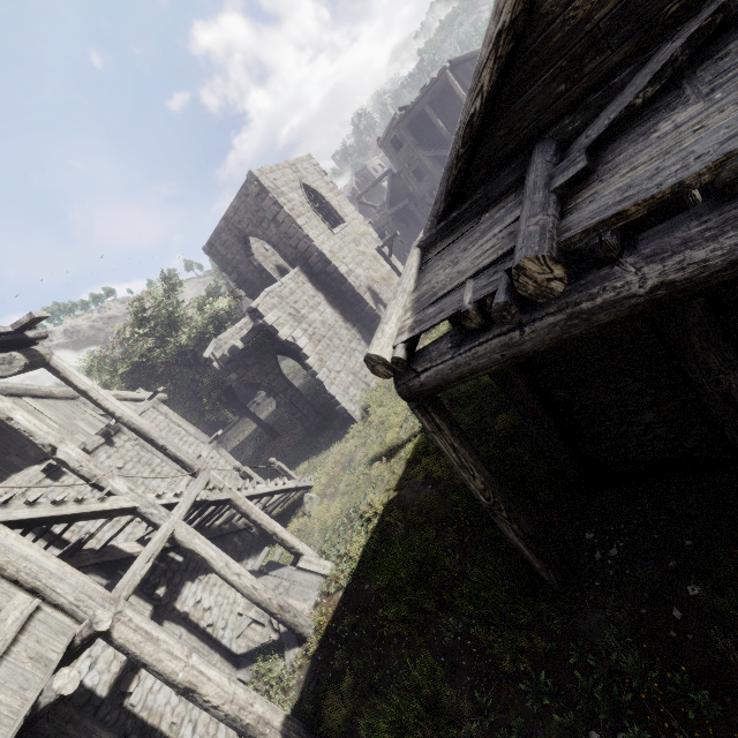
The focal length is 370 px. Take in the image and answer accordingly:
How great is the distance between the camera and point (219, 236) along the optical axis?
790 inches

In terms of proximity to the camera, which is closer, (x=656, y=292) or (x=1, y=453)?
(x=656, y=292)

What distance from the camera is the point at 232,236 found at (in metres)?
19.8

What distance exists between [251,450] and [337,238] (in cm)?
1484

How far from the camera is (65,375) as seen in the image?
9.28 meters

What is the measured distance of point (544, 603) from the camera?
5414 millimetres

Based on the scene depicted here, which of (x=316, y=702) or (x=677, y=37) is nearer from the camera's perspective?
(x=677, y=37)

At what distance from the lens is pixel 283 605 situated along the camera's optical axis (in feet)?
29.1

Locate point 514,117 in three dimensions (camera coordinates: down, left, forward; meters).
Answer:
(-2.90, -1.68, 4.25)

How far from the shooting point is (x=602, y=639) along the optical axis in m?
4.98

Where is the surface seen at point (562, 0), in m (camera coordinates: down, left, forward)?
(-3.46, -1.81, 3.46)

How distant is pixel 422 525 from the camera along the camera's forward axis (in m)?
9.23

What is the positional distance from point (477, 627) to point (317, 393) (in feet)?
63.8

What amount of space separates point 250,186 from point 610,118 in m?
17.6

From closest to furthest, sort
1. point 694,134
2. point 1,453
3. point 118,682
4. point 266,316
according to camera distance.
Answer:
point 694,134, point 118,682, point 1,453, point 266,316

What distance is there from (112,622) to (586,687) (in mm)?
6984

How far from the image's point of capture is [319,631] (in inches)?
344

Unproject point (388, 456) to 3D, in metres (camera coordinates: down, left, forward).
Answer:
(3.14, -0.69, 13.33)

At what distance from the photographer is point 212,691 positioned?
6246 mm

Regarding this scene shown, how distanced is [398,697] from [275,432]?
18168 mm

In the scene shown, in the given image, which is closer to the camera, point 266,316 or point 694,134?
point 694,134

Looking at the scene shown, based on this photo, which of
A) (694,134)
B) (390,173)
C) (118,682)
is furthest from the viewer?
(390,173)

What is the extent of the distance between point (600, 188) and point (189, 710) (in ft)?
37.9
